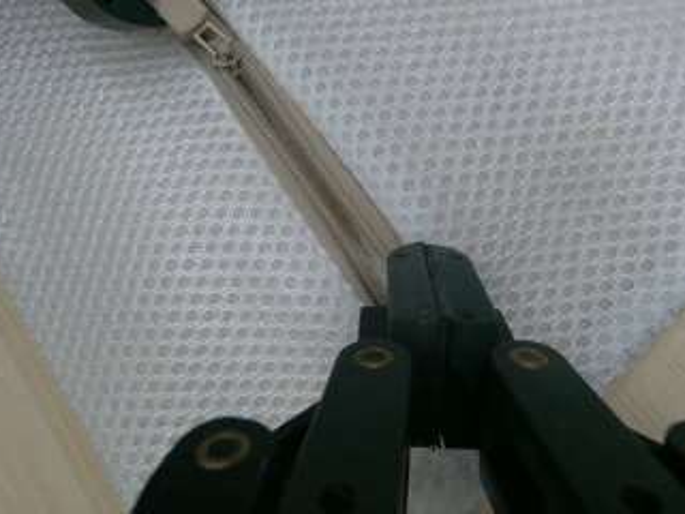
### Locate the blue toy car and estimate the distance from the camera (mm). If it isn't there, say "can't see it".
can't see it

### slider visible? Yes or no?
yes

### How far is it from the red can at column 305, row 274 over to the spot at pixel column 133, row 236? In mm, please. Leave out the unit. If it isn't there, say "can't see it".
can't see it

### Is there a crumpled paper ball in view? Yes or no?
no

